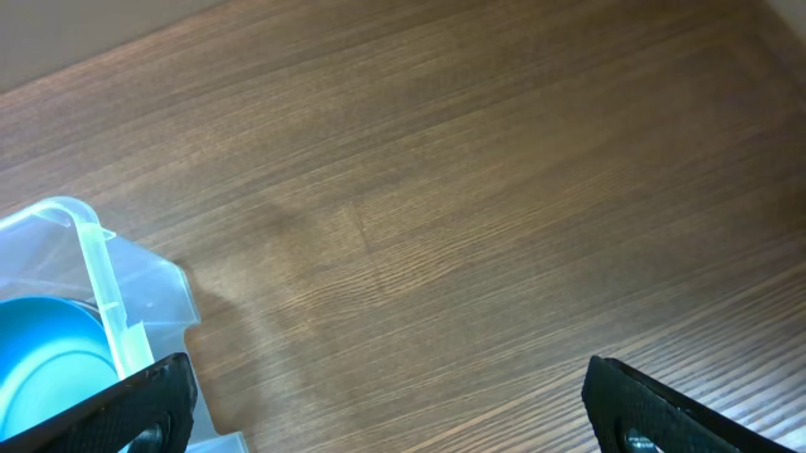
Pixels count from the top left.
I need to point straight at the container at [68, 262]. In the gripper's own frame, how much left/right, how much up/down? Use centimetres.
Move 25.7 centimetres to the left and 8.5 centimetres down.
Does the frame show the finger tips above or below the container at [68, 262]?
In the frame, the finger tips are below the container at [68, 262].
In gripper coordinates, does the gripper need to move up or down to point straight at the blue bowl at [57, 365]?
Move the gripper down.
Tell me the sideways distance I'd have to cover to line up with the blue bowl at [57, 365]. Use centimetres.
It's 28.7 centimetres to the left.
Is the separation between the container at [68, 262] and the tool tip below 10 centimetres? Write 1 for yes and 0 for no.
0
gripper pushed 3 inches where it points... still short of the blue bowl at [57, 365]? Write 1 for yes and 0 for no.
1
